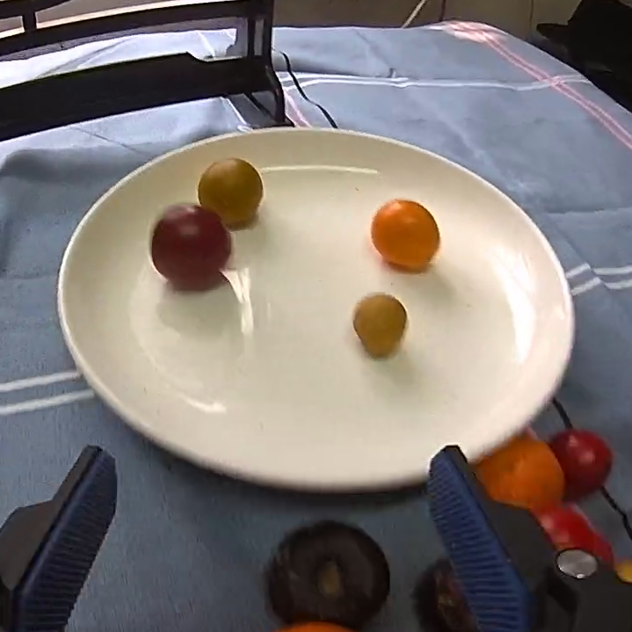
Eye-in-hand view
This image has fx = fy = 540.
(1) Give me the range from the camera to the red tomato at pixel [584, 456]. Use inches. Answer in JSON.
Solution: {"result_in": 7.5}
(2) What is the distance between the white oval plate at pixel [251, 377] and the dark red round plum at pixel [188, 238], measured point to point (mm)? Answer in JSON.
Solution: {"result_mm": 75}
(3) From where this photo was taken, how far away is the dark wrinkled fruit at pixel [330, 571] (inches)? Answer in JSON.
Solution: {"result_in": 6.6}
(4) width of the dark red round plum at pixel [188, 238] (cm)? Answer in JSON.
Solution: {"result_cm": 4.0}
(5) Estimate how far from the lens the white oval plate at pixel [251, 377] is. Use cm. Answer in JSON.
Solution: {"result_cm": 24.0}
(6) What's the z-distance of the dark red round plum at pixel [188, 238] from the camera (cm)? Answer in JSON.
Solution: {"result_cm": 25.8}
